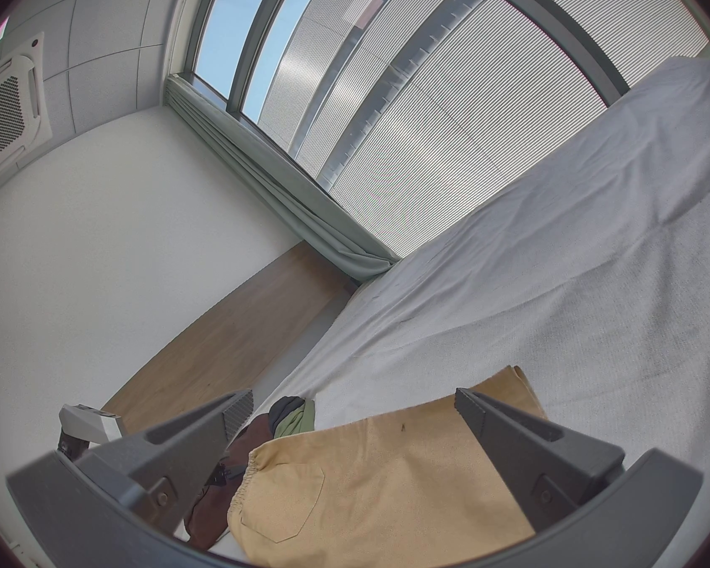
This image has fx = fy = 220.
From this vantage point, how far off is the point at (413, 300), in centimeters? about 55.5 cm
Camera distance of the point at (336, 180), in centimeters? about 115.7 cm
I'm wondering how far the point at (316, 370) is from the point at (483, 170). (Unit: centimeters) about 102.6 cm
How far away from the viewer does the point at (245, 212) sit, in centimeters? about 125.6 cm
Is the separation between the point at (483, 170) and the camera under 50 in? yes
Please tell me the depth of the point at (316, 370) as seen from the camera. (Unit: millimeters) about 674 mm
